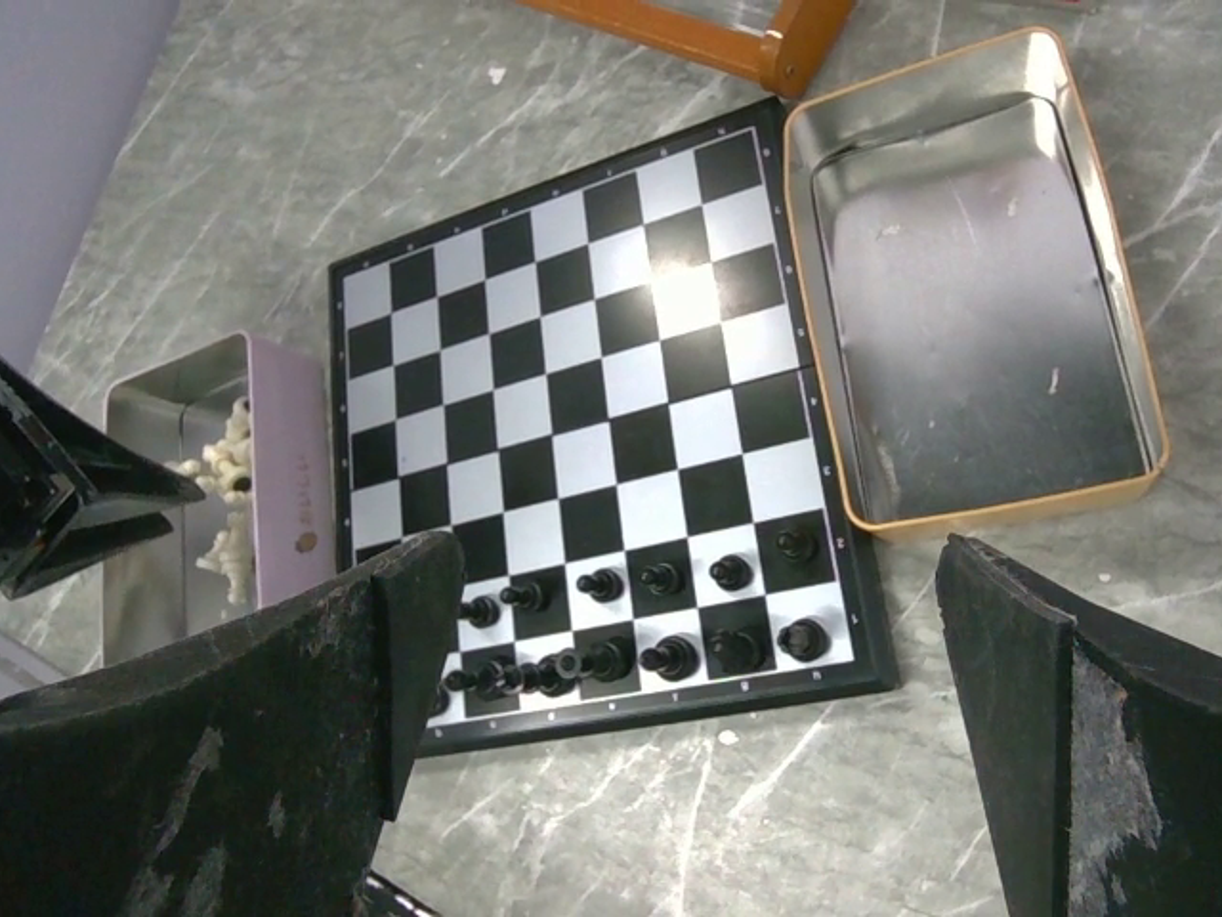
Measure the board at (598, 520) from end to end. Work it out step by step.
Actual size ≈ 28.0 cm
Endpoints: (531, 190), (641, 725)
Apparent size = √((641 − 531)² + (725 − 190)²) = 546 px
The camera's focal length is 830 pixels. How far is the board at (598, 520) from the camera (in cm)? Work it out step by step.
Distance from the camera = focal length × actual size / apparent size = 830 × 28.0 / 546 = 42.6 cm
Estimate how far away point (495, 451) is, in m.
0.418
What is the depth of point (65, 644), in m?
0.524
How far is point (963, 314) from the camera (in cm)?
36.4
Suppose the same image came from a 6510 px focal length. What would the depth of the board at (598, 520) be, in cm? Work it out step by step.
Distance from the camera = focal length × actual size / apparent size = 6510 × 28.0 / 546 = 333.8 cm
